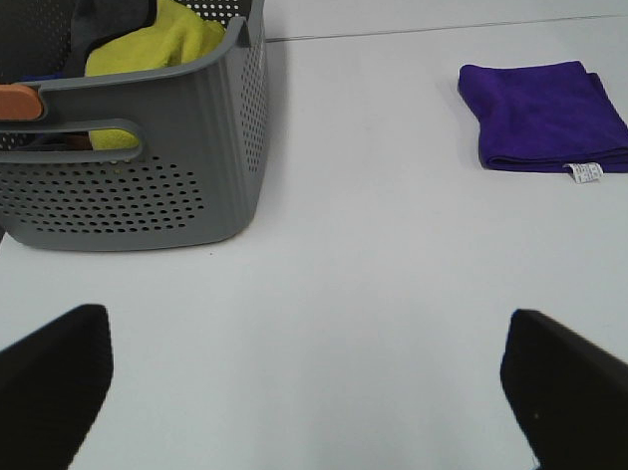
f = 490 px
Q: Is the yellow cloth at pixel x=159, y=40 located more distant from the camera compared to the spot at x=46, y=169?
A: Yes
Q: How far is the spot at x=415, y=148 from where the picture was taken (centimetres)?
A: ~47.1 cm
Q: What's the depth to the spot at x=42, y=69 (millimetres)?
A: ~483 mm
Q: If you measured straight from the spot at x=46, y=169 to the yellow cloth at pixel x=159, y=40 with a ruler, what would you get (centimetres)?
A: ~15.3 cm
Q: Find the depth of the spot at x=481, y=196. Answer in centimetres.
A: ~43.0 cm
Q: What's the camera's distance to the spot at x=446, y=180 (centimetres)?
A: ~44.4 cm
